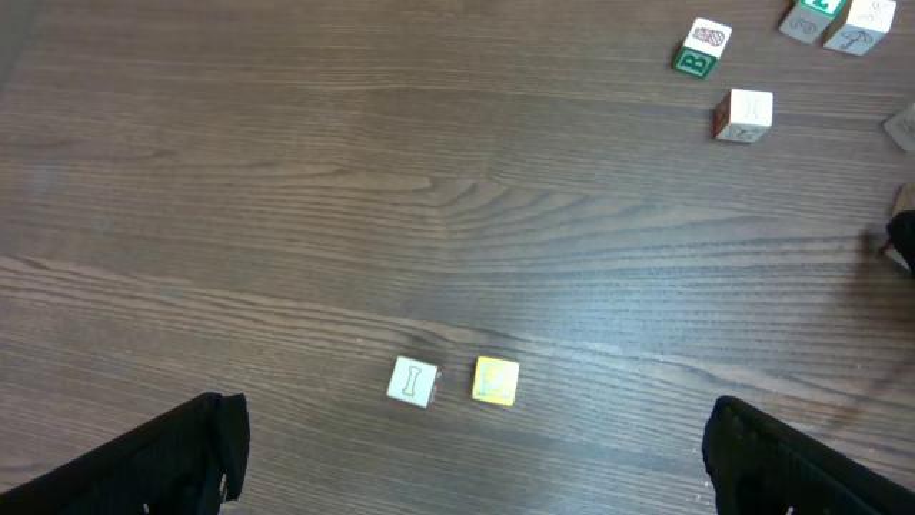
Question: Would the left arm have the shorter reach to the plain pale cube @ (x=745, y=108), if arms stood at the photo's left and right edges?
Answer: No

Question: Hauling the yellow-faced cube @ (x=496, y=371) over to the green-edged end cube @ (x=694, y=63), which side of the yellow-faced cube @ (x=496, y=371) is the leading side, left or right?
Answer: Right

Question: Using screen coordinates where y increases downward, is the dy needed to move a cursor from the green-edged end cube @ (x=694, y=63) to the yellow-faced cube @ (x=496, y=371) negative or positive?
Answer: Positive

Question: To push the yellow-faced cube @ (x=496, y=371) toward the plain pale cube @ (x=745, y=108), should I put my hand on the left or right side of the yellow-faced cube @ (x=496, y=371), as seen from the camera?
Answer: Left

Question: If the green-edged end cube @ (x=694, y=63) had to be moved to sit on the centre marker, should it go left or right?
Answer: Left

